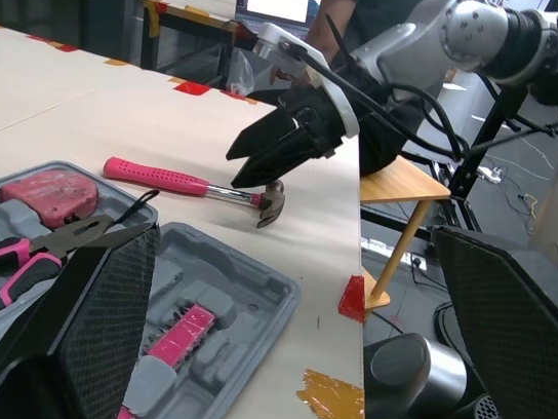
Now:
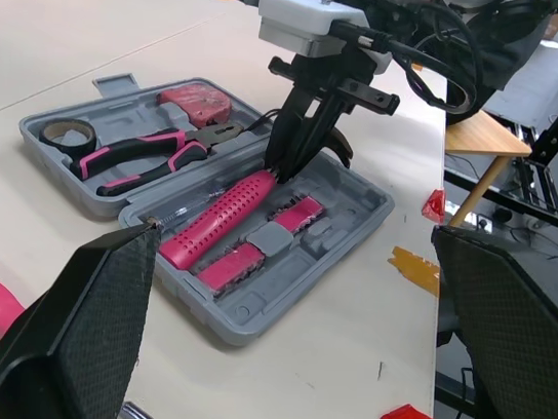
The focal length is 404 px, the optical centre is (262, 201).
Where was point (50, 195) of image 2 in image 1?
out of view
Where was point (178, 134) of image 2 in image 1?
[20, 245]
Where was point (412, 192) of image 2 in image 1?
[325, 281]
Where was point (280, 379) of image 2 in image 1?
out of view
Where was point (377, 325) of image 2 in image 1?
out of view
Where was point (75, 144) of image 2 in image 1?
out of view
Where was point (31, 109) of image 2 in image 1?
out of view
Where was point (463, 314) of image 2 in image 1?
on the gripper
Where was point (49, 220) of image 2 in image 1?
out of view
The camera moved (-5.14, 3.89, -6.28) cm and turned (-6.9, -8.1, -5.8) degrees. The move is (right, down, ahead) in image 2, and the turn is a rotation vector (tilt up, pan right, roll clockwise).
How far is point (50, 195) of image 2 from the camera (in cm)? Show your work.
Match in image 1: out of view, so can't triangulate
Depth by eye ≈ 26.9 cm
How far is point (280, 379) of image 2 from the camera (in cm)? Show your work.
Match in image 1: out of view, so can't triangulate
Depth by eye ≈ 21.3 cm
